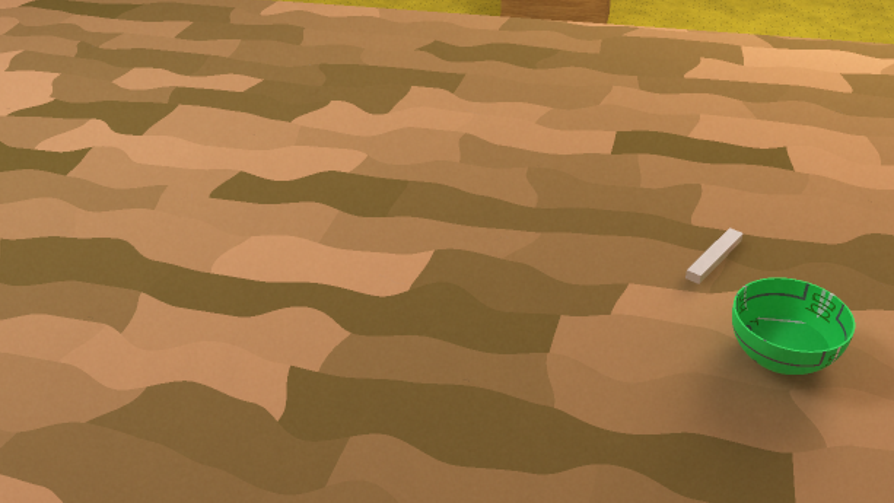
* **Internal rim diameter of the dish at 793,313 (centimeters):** 6.6
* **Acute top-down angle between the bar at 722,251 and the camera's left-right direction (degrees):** 49
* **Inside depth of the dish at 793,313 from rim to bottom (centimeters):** 2.4
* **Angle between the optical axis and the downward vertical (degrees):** 54
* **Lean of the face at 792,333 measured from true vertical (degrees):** 90
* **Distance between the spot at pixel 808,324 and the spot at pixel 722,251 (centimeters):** 8.4
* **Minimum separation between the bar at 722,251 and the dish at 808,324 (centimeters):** 4.4
